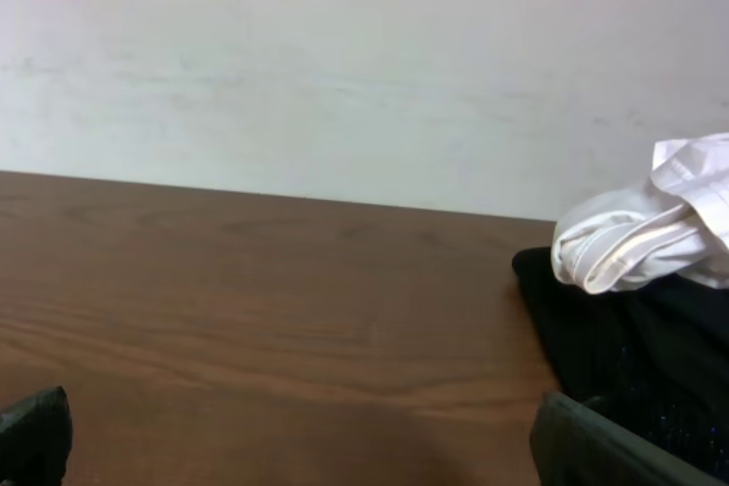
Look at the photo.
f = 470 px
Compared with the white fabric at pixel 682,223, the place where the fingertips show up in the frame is lower.
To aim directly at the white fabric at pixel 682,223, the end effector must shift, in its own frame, down.
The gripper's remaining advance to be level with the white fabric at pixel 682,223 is 18.6 centimetres.
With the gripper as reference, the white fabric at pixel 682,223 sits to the right.
